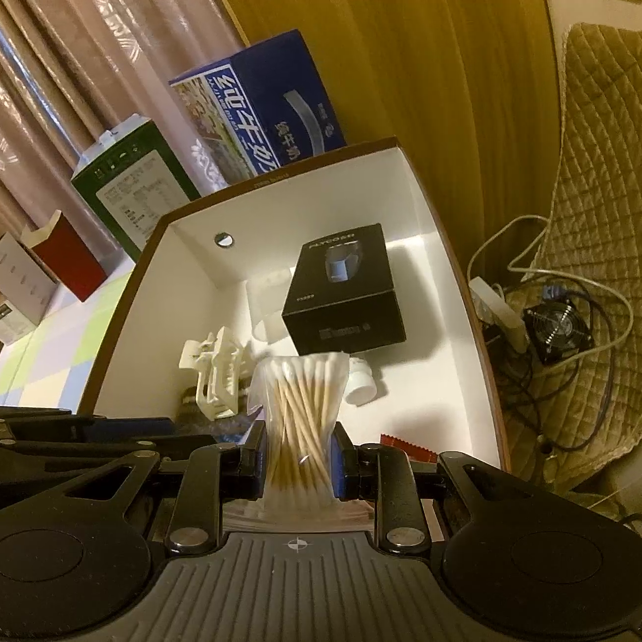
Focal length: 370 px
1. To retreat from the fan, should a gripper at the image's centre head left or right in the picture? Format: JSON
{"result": "left"}
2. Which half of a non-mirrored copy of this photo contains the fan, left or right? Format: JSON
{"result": "right"}
